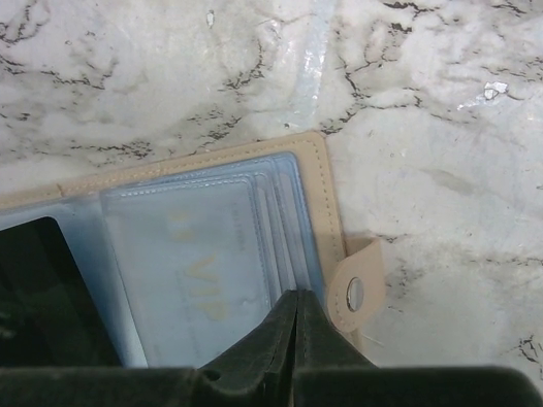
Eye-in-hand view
[request] Gripper needs to go left or right to reach the card holder at pixel 72,201?
[reply] left
[request] How far must I translate sideways so my jaws align with the beige cover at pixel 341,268? In metres, please.
[reply] 0.015 metres to the right
[request] Work out how far the card holder at pixel 72,201 is from the camera's viewpoint. In metres, please.
[reply] around 0.157 metres
